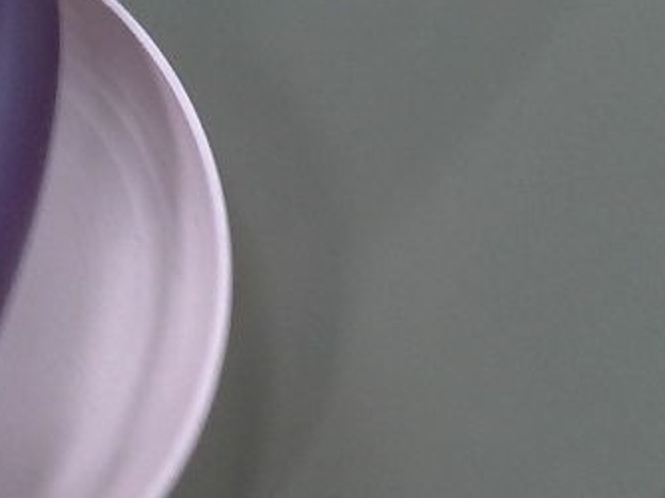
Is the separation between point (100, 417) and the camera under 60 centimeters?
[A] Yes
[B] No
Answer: [A]
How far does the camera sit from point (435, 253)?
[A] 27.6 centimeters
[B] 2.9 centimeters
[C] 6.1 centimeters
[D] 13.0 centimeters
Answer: [A]
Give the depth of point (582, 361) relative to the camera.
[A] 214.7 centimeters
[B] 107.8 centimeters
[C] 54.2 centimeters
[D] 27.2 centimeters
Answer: [D]
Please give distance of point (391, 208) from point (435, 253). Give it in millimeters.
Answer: 19 millimeters
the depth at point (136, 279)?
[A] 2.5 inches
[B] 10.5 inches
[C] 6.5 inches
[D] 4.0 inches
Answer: [B]
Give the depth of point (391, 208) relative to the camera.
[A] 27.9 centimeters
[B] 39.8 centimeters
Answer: [A]
